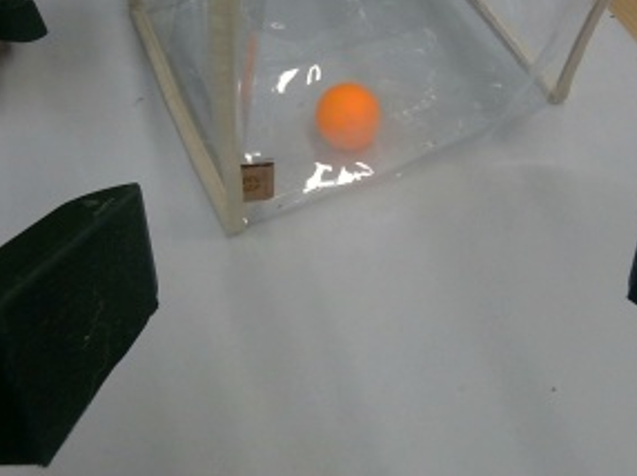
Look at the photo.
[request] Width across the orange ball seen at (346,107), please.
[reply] 4.0 centimeters
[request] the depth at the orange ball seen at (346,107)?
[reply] The camera is 30.4 centimeters from the orange ball seen at (346,107).
